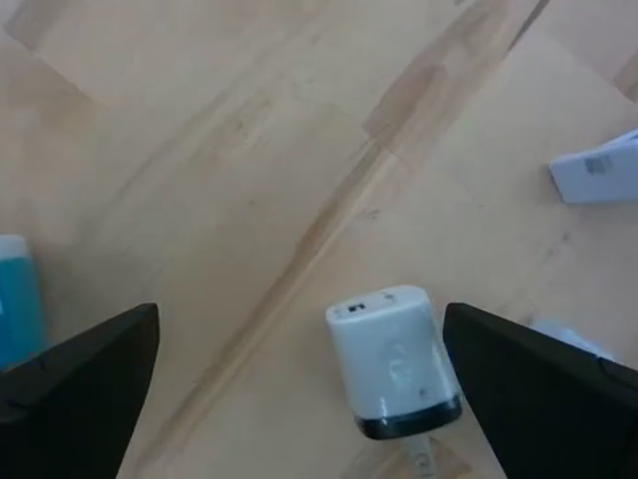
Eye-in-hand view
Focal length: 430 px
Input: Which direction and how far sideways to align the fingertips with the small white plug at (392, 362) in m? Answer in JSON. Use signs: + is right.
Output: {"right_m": 0.023}
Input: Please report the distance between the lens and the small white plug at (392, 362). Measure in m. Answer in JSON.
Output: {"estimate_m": 0.111}
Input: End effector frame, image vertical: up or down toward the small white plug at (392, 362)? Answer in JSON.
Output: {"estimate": "down"}
